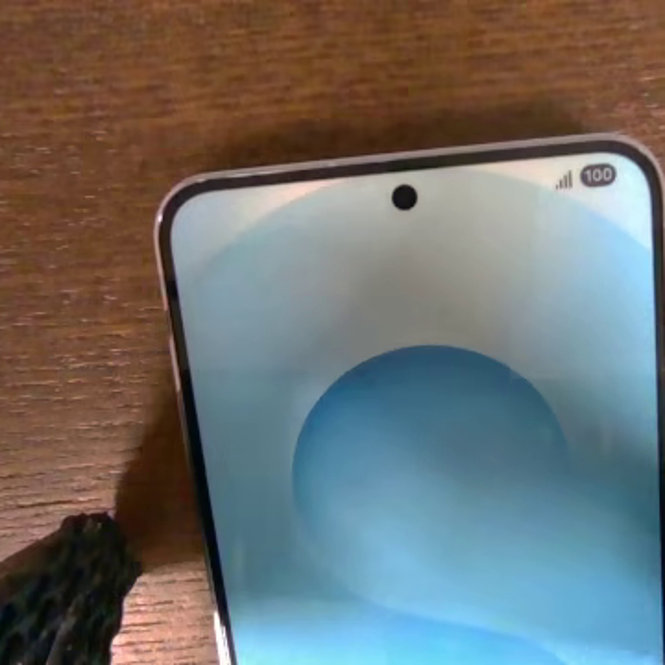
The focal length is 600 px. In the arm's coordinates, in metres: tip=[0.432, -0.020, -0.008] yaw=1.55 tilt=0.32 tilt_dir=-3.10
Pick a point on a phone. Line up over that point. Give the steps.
Phone: at (418, 292)
Going straight down, the gripper lands at: (403, 545)
Error right in the image ≈ 0.002 m
Error up in the image ≈ 0.041 m
Image right, in the arm's axes = (cos(yaw), sin(yaw)) = (cos(1.55), sin(1.55)) = (0.021, 1.000)
Image up, in the arm's axes = (-sin(yaw), cos(yaw)) = (-1.000, 0.021)
Move = error right · image right + error up · image up = 0.002 · (0.021, 1.000) + 0.041 · (-1.000, 0.021) = (-0.041, 0.003) m
Goal = tip + move = (0.432, -0.020) + (-0.041, 0.003) = (0.391, -0.017) m
Distance to move = √((-0.041)² + 0.003²) = 0.041 m
Lined up before the move (within 0.02 m)? 0.041 ≥ 0.02, so no
